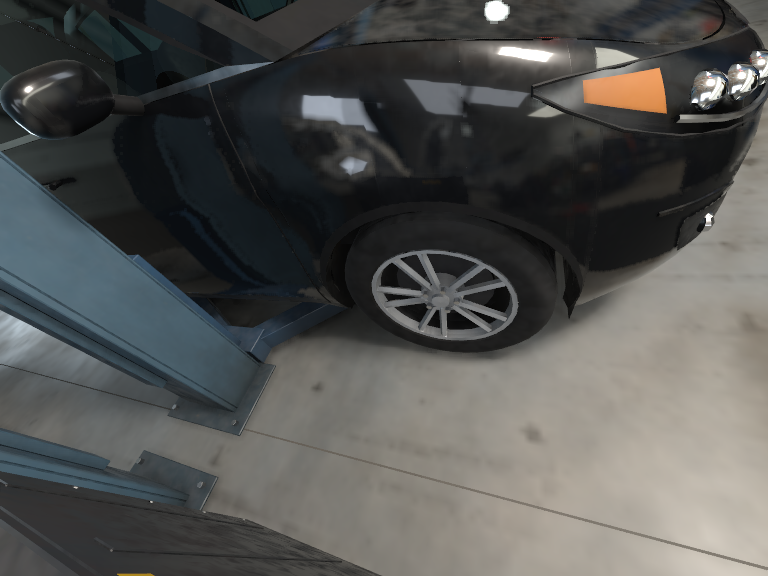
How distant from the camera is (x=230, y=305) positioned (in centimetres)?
188.5

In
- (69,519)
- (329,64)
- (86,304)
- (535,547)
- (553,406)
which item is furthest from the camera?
(553,406)

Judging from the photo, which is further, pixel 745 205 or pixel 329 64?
pixel 745 205

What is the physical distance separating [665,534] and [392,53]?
49.41 inches

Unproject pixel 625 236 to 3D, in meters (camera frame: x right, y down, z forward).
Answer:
(0.555, -0.118, 0.715)

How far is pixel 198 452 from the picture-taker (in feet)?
4.25

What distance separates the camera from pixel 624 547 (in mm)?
770

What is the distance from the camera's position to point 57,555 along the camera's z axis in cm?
27.2

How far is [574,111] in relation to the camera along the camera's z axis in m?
0.56

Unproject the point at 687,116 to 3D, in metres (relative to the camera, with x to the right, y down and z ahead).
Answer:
(0.560, -0.316, 0.574)

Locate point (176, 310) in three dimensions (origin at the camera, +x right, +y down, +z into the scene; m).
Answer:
(-0.742, 0.080, 1.113)

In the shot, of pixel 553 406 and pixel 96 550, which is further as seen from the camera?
pixel 553 406

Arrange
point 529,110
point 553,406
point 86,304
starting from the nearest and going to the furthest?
point 529,110 → point 86,304 → point 553,406

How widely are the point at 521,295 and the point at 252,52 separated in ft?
2.85

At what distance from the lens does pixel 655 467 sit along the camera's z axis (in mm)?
849

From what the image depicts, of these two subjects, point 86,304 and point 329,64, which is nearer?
point 329,64

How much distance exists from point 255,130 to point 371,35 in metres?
0.32

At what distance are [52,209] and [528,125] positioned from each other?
3.816ft

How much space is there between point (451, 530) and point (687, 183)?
1.04 meters

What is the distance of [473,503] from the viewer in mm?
914

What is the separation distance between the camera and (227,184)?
0.84m

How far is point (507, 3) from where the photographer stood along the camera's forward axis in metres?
0.64

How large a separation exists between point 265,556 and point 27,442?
2.745 feet
